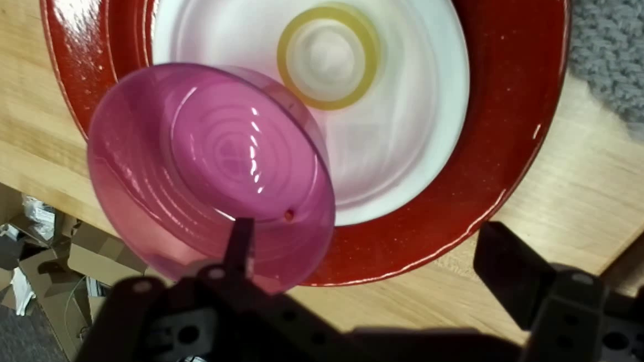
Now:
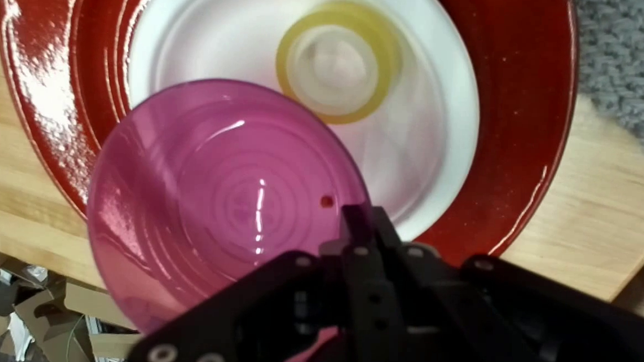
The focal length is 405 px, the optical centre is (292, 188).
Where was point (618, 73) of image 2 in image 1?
[615, 58]
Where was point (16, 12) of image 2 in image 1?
out of view
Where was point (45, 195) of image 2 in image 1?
[67, 137]
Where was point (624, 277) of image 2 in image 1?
[604, 261]
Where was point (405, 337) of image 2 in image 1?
on the gripper
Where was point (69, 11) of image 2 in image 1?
out of view
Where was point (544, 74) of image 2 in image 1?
[545, 53]
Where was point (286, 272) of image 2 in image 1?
on the gripper
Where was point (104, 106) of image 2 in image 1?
[132, 53]
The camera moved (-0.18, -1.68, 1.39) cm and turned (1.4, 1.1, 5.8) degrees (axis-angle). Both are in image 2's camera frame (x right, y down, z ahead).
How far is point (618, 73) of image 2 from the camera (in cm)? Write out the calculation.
Same point in image 1: (615, 58)
Lens distortion: small
With the camera's turn undone = (615, 58) rotated by (-1.4, -1.1, -5.8) degrees = (586, 40)
Shift in y = 40 − 73 = -33 px
Pixels from centre = 40 − 188 = -148 px
Depth = (focal length × move down − pixels from centre × move ahead) / shift = (405 × (-1.68) − (-148) × 1.39) / (-33) = (-680.4 − (-205.72)) / (-33) = -474.68 / (-33) = 14.4 cm
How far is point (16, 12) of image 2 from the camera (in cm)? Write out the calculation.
Same point in image 1: out of view, so can't triangulate
Depth ≈ 18.4 cm
